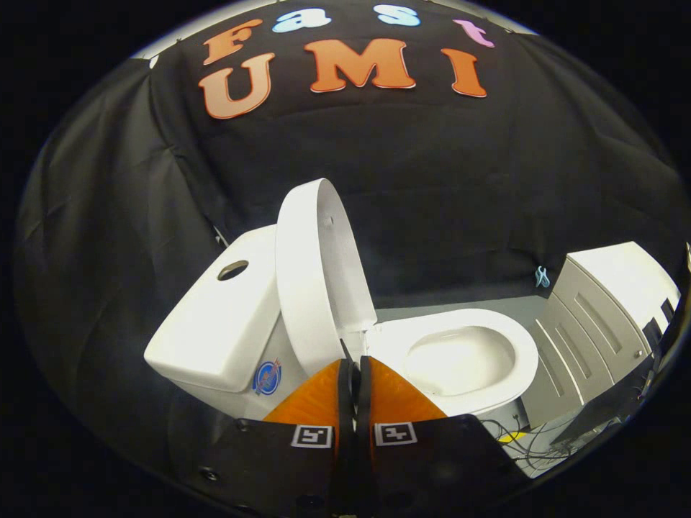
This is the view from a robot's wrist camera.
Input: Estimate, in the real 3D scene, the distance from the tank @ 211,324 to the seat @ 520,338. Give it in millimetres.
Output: about 631 mm
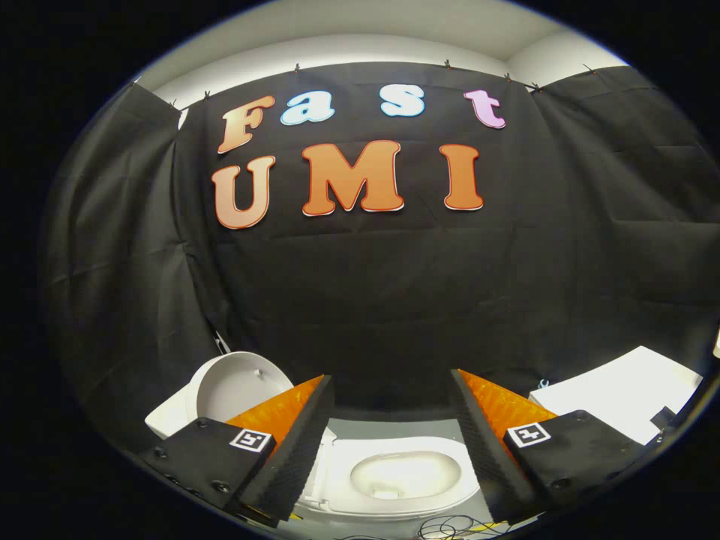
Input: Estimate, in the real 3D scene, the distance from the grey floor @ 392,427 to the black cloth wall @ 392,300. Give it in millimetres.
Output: about 929 mm
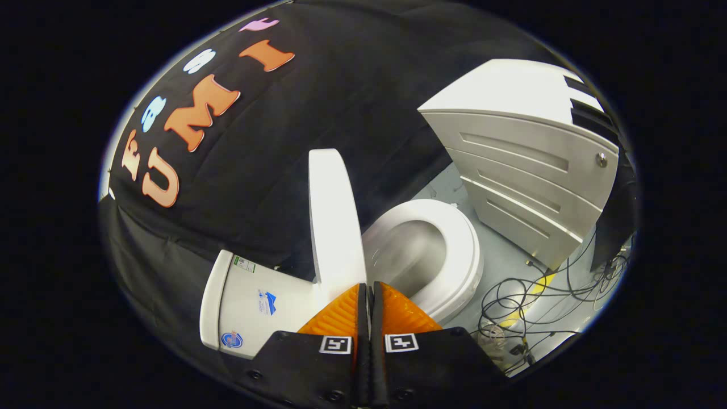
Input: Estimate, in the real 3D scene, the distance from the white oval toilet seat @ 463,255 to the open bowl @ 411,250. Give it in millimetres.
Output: about 223 mm
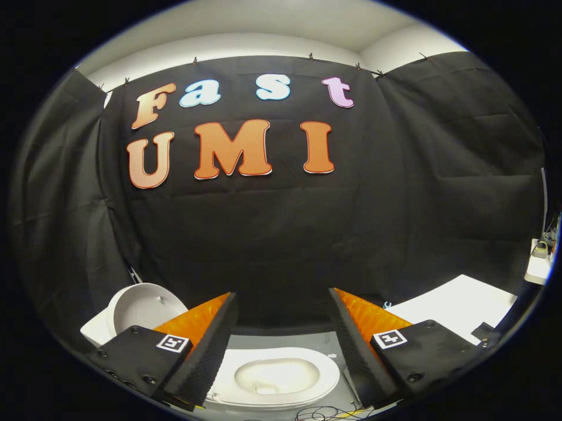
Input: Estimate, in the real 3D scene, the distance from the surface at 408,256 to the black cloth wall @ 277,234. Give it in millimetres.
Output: about 843 mm
